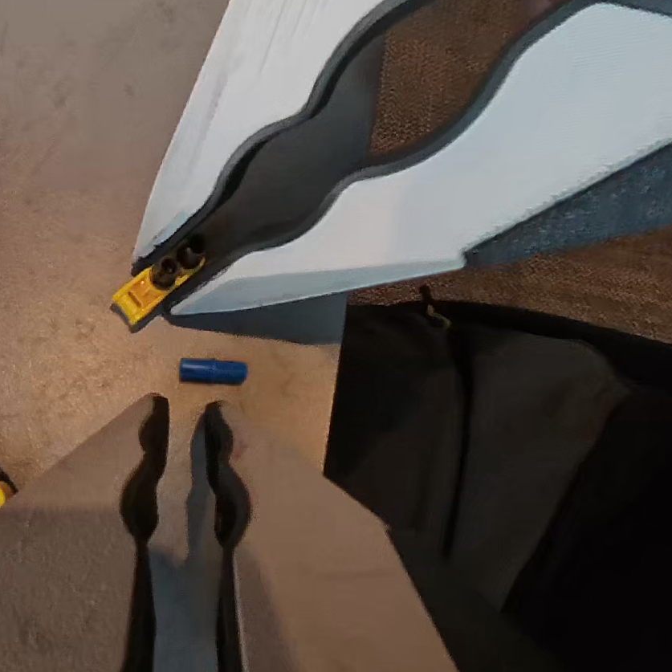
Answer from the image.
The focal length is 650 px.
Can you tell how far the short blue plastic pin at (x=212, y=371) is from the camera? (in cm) about 15.2 cm
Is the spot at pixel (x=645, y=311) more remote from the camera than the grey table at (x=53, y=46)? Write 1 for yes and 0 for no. 1
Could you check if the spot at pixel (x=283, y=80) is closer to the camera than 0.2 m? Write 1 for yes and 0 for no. 1
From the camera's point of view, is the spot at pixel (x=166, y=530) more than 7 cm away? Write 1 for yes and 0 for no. 1
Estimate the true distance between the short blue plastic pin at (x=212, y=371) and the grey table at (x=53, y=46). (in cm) about 8.6 cm
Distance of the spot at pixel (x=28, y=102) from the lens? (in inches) about 6.1 in
